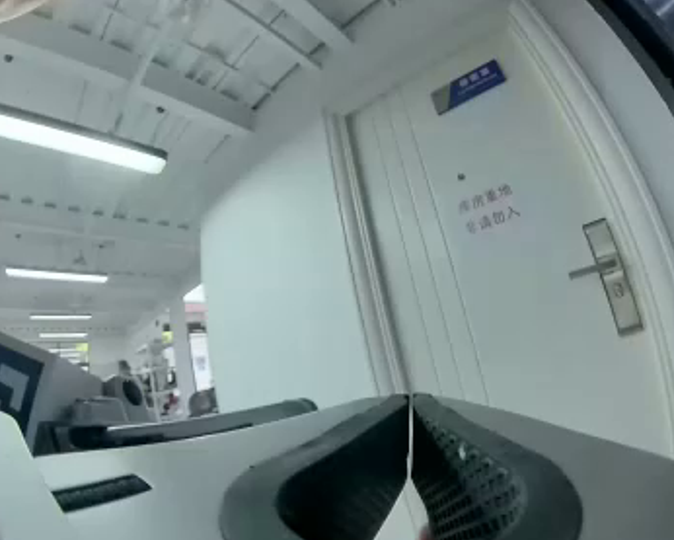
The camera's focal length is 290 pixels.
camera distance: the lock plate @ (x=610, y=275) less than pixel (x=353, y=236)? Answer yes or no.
yes
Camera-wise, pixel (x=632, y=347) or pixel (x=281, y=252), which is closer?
pixel (x=632, y=347)
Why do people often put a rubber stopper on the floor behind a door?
It keeps the door or its handle from banging into the wall.
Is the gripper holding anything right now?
No, its fingers appear closed together with no object visible between them.
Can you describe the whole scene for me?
A closed white door with a blue and grey sign, reddish Chinese lettering and a metal lever handle stands on the right, next to a plain white wall. On the left, a long white room stretches away under rows of bright strip lights, with some cluttered items in the distance. Dark-padded gripper fingers meet at the bottom of the view.
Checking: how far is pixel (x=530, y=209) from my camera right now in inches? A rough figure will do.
approximately 29 inches
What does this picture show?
It shows a gripper's-eye view of a closed white door with a metal handle, beside a bright white indoor space with long ceiling lights.
